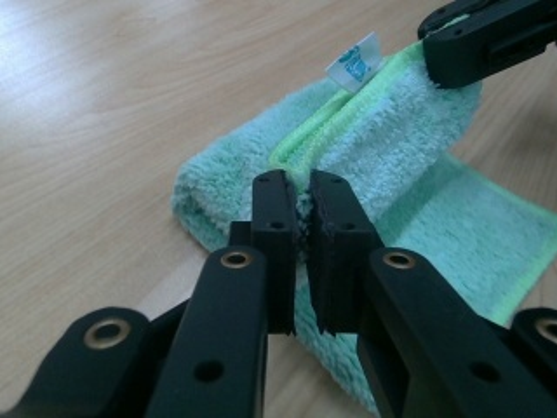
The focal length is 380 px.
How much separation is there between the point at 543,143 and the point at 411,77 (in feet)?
0.442

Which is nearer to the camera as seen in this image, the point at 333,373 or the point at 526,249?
the point at 333,373

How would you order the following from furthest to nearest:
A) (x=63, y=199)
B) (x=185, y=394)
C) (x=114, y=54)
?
(x=114, y=54) > (x=63, y=199) > (x=185, y=394)

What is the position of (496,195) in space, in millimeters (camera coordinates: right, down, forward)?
(110, -7, 192)

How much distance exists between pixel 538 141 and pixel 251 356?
0.233 meters

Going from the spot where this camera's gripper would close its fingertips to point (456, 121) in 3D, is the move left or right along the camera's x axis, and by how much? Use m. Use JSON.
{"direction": "right", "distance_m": 0.061}

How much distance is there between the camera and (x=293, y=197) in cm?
9.8

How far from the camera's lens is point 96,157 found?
0.607 feet

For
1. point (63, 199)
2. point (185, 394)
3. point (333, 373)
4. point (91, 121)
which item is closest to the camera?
point (185, 394)

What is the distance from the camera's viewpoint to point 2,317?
138 millimetres

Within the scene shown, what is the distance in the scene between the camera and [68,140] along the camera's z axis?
0.190 metres

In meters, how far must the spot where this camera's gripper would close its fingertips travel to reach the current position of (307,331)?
0.040

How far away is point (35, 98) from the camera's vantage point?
8.06 inches

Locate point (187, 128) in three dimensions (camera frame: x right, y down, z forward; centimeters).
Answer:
(-4.9, -4.3, 20.1)

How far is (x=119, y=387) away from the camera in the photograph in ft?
0.163

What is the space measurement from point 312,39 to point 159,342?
0.798 ft

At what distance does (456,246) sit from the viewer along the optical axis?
173mm

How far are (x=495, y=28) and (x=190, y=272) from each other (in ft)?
0.473

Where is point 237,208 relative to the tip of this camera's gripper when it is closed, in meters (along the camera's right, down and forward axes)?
(-0.023, -0.007, 0.020)

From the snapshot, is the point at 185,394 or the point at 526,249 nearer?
the point at 185,394

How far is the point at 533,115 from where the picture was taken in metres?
0.231

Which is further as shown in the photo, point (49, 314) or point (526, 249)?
point (526, 249)

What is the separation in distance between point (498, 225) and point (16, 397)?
21.0cm

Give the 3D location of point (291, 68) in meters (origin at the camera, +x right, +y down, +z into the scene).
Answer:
(0.008, -0.089, 0.238)

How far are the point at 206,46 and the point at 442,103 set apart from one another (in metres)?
0.164

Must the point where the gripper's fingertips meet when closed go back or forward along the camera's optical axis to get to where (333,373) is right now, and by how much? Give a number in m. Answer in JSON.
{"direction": "forward", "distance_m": 0.020}

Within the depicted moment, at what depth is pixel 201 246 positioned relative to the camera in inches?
6.39
